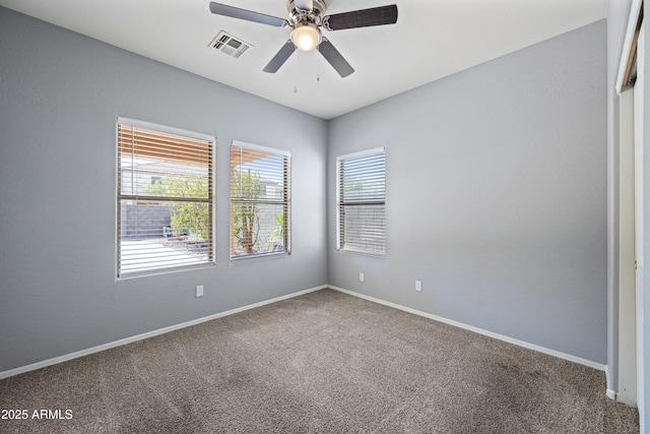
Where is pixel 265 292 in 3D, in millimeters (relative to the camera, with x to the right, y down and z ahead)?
(-823, 1041, 3773)

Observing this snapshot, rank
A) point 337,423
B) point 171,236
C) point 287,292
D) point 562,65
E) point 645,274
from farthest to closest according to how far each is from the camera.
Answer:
1. point 287,292
2. point 171,236
3. point 562,65
4. point 337,423
5. point 645,274

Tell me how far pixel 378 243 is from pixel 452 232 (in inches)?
43.0

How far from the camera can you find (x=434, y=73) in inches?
121

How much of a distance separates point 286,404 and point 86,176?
256cm

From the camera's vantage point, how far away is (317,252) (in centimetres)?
445

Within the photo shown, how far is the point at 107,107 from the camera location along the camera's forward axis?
2.54 meters

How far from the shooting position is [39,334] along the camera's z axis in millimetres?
2244

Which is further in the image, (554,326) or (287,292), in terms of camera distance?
(287,292)

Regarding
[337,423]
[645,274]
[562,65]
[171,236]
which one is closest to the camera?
[645,274]

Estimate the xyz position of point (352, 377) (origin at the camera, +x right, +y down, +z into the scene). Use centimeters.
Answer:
(22, 125, 212)

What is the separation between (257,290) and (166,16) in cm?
302

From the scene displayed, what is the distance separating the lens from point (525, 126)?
2.56 meters

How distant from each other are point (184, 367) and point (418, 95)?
3.78 metres

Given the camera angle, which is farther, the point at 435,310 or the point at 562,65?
the point at 435,310

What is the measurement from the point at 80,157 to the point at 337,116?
3.29 m

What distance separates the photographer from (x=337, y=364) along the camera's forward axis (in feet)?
7.56

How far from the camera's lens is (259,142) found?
3.69 meters

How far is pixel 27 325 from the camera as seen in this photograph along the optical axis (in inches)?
86.5

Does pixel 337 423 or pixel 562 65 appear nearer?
pixel 337 423

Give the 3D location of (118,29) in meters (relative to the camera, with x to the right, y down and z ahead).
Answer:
(-1.79, -1.62, 2.36)

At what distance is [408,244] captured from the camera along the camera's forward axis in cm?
351

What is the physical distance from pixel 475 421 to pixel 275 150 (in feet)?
11.5
